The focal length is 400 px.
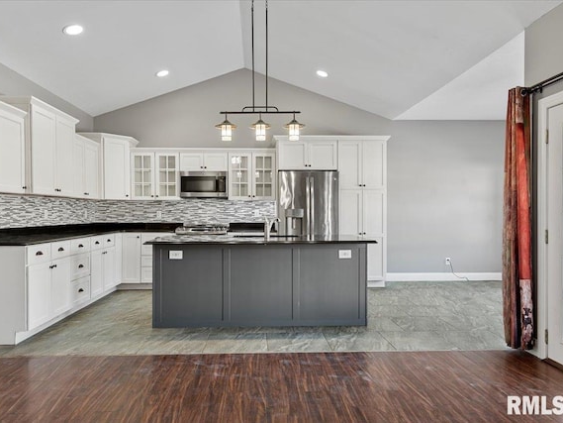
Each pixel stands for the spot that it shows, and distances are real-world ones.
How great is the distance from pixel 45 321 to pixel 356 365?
2987 millimetres

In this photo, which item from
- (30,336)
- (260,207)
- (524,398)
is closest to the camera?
(524,398)

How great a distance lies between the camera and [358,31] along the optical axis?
170 inches

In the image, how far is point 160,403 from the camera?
248 centimetres

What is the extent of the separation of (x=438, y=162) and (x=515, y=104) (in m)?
3.54

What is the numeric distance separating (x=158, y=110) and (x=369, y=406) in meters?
5.83

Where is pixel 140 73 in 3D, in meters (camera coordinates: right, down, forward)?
(-2.05, -1.99, 5.68)

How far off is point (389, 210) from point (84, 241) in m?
4.74

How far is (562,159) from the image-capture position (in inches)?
121

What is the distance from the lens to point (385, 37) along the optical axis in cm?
425

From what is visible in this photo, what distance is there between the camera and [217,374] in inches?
115

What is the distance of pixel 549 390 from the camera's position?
8.93 ft

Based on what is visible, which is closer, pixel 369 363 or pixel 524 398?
pixel 524 398

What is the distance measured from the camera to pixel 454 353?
135 inches

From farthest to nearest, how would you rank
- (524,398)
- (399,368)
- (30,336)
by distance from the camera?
(30,336)
(399,368)
(524,398)

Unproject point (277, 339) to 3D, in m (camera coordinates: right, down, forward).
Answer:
(-0.04, 1.22, 3.77)

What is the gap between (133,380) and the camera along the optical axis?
280cm

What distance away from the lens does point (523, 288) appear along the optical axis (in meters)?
3.35

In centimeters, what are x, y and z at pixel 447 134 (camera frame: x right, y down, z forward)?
(285, -132, 687)

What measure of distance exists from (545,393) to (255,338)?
7.54 ft

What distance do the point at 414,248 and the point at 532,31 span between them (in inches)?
161

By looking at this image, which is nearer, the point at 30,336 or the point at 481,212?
the point at 30,336

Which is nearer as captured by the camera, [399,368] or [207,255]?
[399,368]
